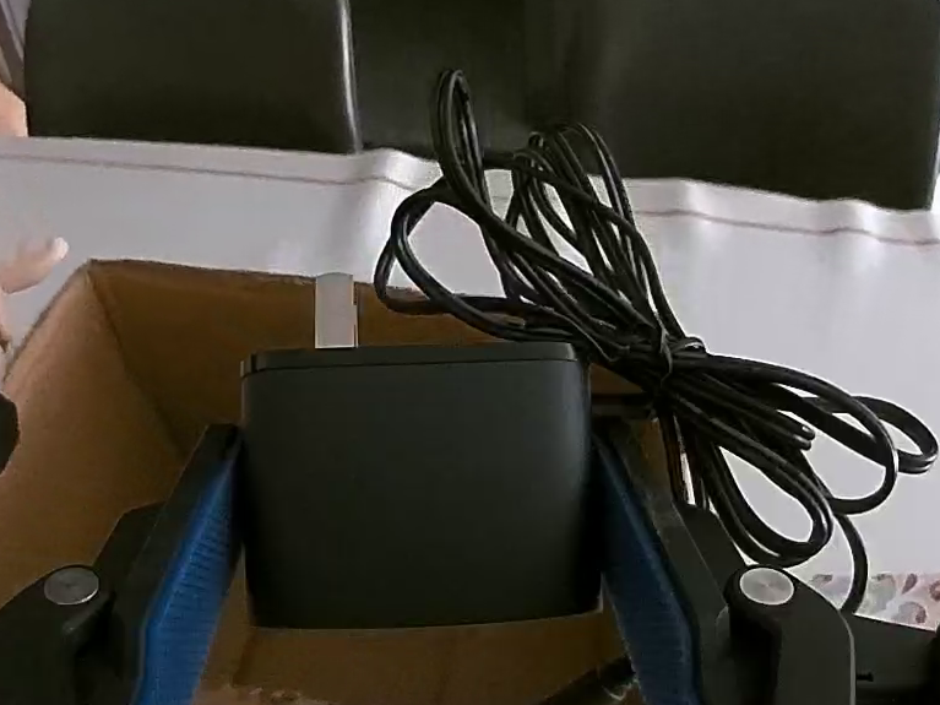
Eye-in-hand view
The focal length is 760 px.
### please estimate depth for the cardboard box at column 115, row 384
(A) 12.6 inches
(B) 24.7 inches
A

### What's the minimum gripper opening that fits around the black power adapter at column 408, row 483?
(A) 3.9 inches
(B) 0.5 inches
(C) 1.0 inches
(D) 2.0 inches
D

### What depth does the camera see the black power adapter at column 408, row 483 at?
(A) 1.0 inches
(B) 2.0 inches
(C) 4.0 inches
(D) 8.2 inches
C

